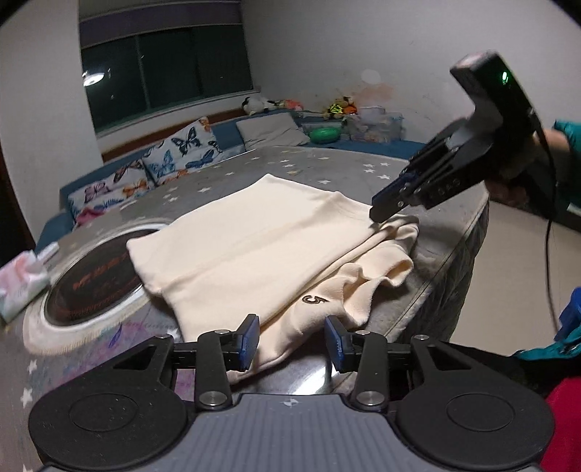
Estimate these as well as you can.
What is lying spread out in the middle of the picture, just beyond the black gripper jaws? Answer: It is a cream-coloured long-sleeved garment.
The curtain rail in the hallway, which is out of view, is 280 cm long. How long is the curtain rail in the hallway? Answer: 280 cm
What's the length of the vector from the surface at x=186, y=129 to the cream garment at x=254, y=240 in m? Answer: 2.00 m
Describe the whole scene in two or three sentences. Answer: A pale long-sleeved top lies on a dark, star-patterned surface, with black gripper jaws in the foreground and another black device held at the right. Behind it are patterned cushions and a blue seat, with a few colourful items near the wall. A dark window is set into the pale wall at the back left.
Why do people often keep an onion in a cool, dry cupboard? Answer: Cool, dry storage helps stop the onion from sprouting or rotting.
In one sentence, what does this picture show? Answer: It shows a light-coloured piece of clothing laid out on a star-patterned surface indoors, with black gripping devices close by.
